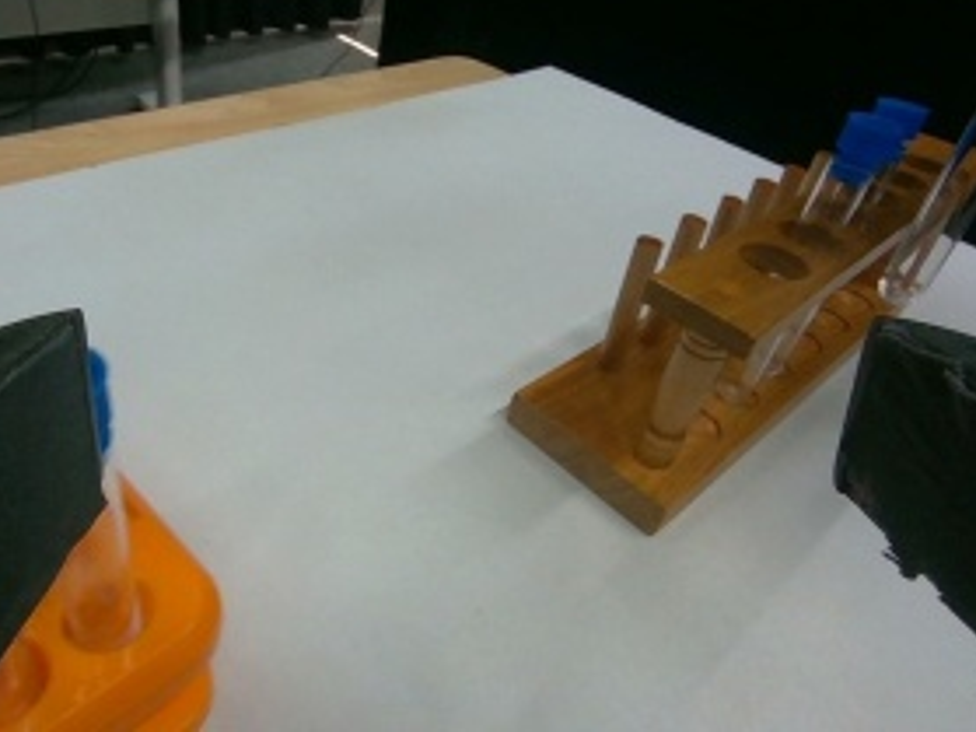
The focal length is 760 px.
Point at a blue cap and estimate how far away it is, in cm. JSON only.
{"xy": [872, 145], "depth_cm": 23.5}
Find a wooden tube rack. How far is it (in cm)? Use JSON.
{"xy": [680, 429], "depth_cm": 25.0}
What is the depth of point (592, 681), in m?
0.21
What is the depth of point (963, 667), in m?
0.23
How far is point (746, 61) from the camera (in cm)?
99.3
